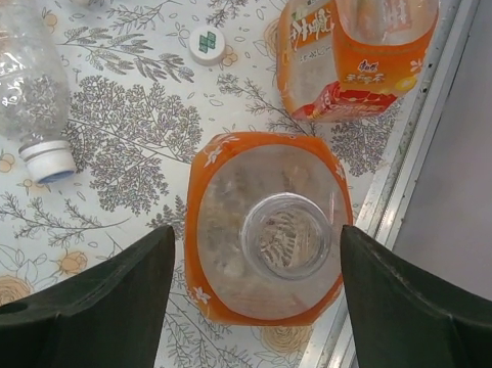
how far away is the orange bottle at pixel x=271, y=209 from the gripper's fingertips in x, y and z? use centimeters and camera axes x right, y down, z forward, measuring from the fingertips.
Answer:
[0.5, -0.9, 0.7]
